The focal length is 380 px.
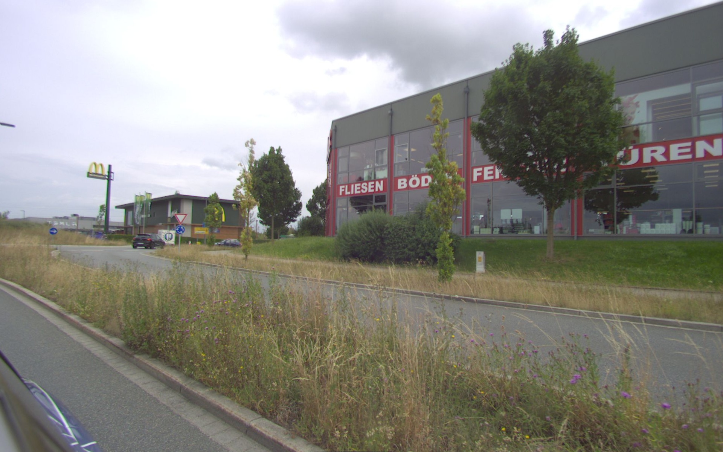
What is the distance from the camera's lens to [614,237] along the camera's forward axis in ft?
63.9

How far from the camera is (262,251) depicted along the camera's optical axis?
2869 cm

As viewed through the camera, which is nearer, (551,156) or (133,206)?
(551,156)

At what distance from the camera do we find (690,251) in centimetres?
1468

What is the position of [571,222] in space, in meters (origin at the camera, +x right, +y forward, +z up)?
(14.10, 24.60, 0.15)

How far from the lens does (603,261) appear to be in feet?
49.9

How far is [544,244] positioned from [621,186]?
16.8 ft

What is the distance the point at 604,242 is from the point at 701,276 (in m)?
6.27

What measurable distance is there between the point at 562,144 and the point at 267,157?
21944 millimetres

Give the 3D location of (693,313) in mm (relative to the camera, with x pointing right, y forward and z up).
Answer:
(5919, 6582, -1512)

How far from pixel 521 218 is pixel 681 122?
717 inches

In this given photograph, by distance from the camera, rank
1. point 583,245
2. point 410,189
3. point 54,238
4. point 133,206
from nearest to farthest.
point 583,245 → point 410,189 → point 54,238 → point 133,206

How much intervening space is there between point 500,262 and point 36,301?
52.7 feet

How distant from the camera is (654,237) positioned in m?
18.3

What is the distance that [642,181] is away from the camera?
2300cm

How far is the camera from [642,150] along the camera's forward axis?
18.9 m

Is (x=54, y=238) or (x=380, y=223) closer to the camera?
(x=380, y=223)

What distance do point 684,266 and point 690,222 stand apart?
21.7 ft

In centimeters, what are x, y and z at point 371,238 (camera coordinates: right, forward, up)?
(80, 1951, -69)

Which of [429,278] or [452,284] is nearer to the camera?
[452,284]

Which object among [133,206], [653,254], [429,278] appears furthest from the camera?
[133,206]

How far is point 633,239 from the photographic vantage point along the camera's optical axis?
1818 centimetres

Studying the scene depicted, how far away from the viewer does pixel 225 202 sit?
7698 cm
